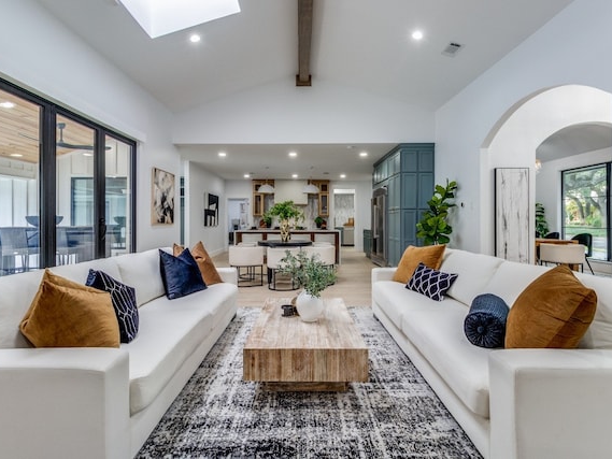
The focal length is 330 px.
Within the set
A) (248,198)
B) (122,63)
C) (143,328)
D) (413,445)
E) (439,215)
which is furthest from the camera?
(248,198)

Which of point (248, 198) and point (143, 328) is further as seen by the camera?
point (248, 198)

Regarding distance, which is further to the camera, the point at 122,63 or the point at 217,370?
the point at 122,63

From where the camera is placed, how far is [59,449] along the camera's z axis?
4.19 feet

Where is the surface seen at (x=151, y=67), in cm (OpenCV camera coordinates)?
(-201, -211, 417)

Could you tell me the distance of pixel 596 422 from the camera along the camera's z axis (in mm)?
1335

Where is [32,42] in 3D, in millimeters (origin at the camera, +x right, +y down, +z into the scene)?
(-2281, -1561, 2644)

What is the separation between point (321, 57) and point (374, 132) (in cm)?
163

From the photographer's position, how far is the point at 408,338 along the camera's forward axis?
2536 mm

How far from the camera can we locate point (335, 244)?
7768mm

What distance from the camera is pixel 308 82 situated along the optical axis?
19.1 feet

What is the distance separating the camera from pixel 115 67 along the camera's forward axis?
3878 millimetres

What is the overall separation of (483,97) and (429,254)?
99.8 inches

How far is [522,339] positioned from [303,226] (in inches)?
388

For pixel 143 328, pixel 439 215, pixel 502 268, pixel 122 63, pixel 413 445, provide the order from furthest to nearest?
pixel 439 215 → pixel 122 63 → pixel 502 268 → pixel 143 328 → pixel 413 445

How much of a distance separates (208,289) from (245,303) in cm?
126

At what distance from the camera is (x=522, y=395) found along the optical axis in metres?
1.30

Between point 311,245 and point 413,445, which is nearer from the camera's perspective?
point 413,445

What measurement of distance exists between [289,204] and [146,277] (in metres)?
3.51

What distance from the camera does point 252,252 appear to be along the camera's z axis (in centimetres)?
558

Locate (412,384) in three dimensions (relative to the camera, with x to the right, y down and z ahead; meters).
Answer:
(0.72, 1.05, 2.24)

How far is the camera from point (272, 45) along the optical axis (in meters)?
4.65

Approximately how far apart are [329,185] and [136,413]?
33.3 ft
